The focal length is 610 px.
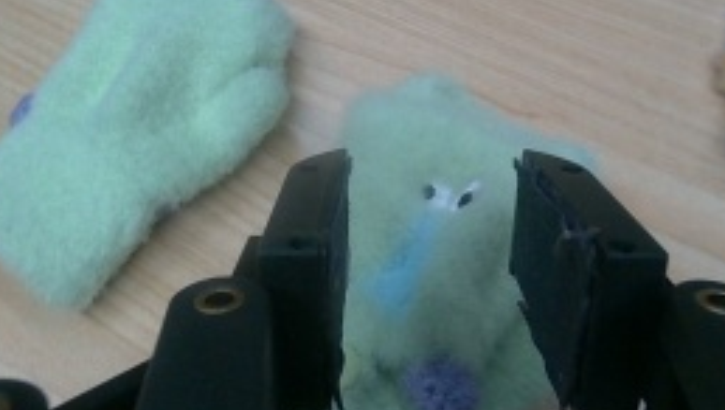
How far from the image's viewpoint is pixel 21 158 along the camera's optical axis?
0.171 meters

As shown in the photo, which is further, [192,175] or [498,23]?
[498,23]

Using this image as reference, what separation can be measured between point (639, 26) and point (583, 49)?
0.90 inches

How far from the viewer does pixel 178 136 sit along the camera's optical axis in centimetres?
17.1

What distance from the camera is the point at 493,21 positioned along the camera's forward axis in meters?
0.208

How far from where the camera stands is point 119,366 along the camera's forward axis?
6.29 inches

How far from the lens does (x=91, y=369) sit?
16.0 centimetres

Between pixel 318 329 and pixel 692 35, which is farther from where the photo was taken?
pixel 692 35

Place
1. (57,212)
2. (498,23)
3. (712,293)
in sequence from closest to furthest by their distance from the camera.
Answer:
1. (712,293)
2. (57,212)
3. (498,23)

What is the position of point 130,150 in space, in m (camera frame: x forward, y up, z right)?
(0.167, 0.015, -0.063)

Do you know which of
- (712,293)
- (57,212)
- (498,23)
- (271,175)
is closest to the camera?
(712,293)

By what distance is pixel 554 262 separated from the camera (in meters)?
0.078

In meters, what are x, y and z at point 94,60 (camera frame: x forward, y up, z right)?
(0.185, 0.044, -0.082)

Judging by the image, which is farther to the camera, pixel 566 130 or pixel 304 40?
pixel 304 40

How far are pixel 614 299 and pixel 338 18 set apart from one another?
0.167 m

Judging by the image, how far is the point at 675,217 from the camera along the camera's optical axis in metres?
0.169

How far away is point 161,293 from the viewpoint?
16.8 cm

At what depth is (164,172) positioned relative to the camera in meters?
0.166

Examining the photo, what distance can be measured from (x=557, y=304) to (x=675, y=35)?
0.532 ft

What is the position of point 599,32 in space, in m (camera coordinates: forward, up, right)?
(0.202, 0.059, 0.080)

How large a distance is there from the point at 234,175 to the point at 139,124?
31mm

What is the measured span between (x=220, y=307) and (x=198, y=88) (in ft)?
0.399

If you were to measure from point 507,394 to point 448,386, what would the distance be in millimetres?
17
